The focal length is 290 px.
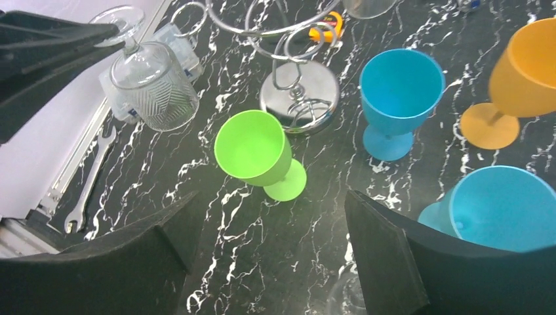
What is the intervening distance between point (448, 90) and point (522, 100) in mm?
164

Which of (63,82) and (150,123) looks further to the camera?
(150,123)

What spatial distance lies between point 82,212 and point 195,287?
286mm

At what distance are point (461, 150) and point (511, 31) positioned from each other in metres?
0.222

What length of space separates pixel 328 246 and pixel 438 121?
257 millimetres

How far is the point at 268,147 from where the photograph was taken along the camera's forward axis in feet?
1.308

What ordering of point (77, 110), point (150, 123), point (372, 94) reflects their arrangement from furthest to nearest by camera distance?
1. point (77, 110)
2. point (372, 94)
3. point (150, 123)

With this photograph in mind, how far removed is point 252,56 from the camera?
0.570 m

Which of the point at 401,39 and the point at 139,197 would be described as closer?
the point at 401,39

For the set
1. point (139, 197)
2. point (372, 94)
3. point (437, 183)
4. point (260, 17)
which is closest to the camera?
point (372, 94)

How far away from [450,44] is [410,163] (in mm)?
221

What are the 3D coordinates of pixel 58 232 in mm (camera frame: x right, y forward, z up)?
(-441, 562, -144)

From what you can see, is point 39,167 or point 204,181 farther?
point 39,167

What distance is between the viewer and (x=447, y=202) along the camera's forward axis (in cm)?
26.4

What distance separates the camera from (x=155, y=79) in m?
0.272

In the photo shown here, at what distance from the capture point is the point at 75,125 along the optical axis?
26.46 inches

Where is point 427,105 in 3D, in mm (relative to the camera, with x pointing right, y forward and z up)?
(166, 315, 61)

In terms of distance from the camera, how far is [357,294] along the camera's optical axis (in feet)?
1.277

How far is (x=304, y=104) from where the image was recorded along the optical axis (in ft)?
1.589

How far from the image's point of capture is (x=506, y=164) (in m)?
0.396

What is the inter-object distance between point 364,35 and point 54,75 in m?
0.479

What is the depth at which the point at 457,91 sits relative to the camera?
0.445 meters

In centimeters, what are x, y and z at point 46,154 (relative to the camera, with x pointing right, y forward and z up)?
(-52.5, 63.6, 1.3)
